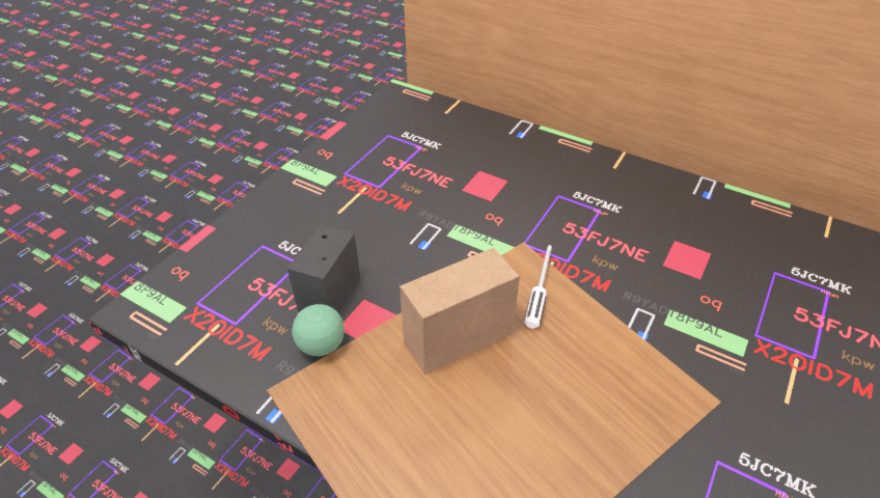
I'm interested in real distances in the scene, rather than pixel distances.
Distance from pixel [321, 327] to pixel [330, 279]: 0.061 meters
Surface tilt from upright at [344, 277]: 0 degrees
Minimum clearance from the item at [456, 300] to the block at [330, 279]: 0.091 meters
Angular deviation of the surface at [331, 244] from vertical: 89 degrees
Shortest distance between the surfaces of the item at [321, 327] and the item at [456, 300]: 0.065 meters
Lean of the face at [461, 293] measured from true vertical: 90 degrees
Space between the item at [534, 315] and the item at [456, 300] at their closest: 0.017 meters
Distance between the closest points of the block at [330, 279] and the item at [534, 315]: 0.211 meters
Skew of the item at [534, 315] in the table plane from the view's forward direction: 16 degrees
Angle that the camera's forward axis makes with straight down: 45 degrees
